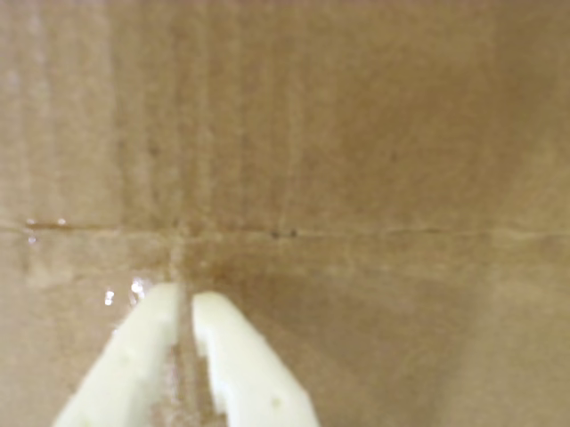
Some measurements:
Estimate depth: the surface at (346, 180). [cm] Round it.
Answer: Depth: 8 centimeters.
Range to the surface at (194, 192) (cm)? Round it.
Answer: Depth: 9 centimeters.
In this picture, how far from the camera is the surface at (491, 84) (cm)? Round it.
Answer: I'd say 8 centimeters.
Depth to the surface at (497, 326), please. [cm] Round it.
Answer: Approximately 9 centimeters.
I'm wondering how far the surface at (87, 172) is from the surface at (346, 180). [cm] Round it.
Answer: Estimated: 3 centimeters.
Say the depth of the surface at (99, 21). [cm] Round it.
Answer: Approximately 8 centimeters.
